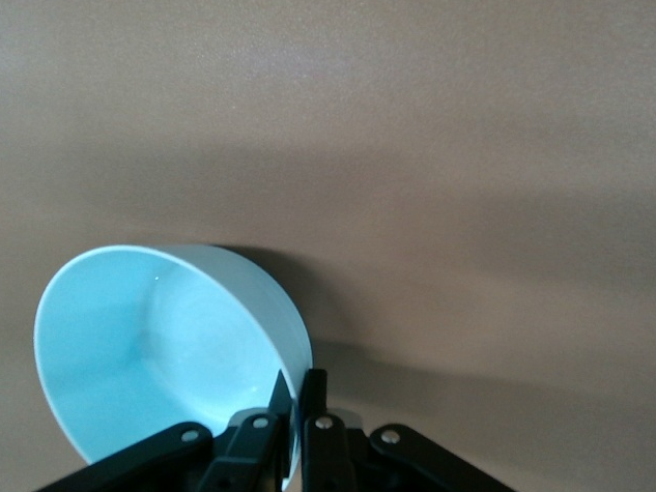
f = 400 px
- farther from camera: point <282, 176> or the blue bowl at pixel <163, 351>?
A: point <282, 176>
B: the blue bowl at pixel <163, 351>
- B: the blue bowl at pixel <163, 351>
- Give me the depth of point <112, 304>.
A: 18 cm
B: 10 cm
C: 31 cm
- A: 18 cm
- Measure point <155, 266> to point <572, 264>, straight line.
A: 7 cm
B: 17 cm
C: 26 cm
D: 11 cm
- B: 17 cm
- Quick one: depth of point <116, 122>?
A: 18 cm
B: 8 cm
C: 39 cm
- A: 18 cm
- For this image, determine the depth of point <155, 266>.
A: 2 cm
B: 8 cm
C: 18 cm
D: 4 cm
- C: 18 cm
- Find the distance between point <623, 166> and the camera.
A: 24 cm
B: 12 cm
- B: 12 cm
